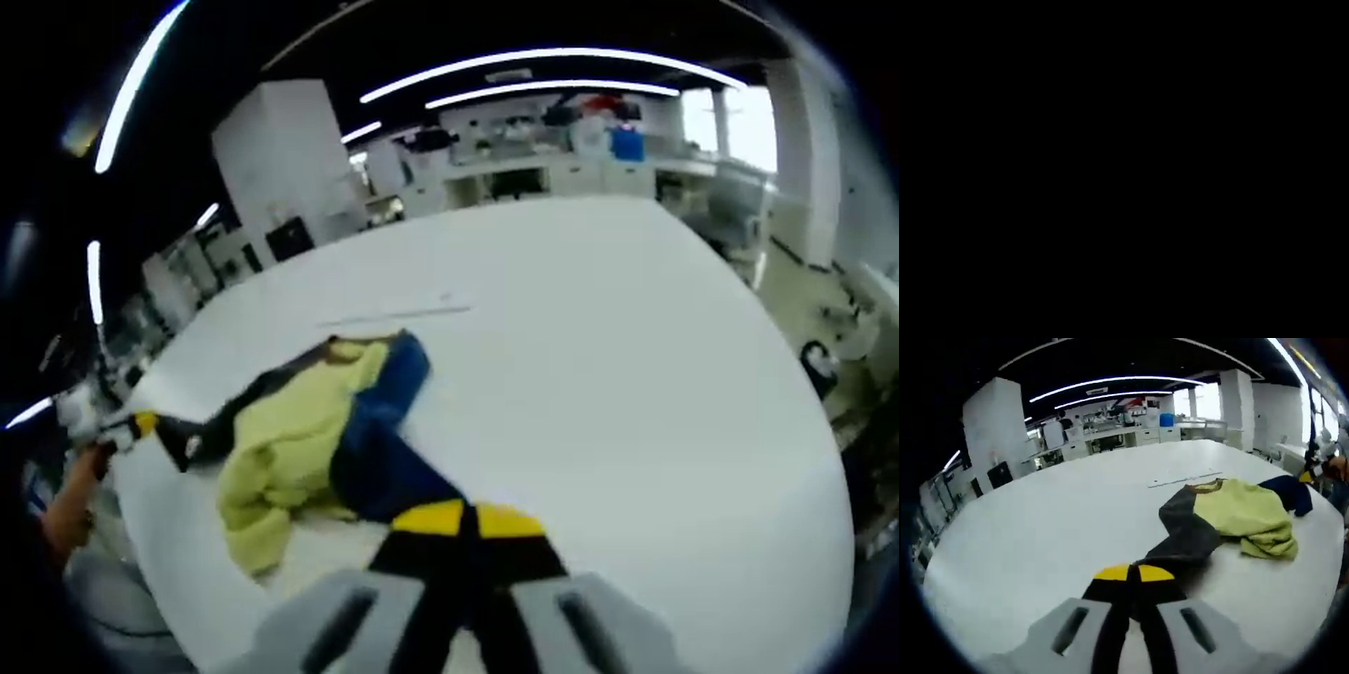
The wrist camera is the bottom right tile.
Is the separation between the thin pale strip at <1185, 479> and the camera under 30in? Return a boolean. true
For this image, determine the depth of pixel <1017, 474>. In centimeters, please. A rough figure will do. About 188cm.
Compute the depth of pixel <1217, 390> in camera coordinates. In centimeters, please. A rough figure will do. Maybe 361cm.
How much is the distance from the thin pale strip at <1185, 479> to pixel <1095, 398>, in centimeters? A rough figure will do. Roughly 694cm in a straight line.
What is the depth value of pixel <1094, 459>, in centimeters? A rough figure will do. 82cm.
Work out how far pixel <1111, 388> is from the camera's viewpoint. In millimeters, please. Pixel <1111, 388> sits about 5114mm away.
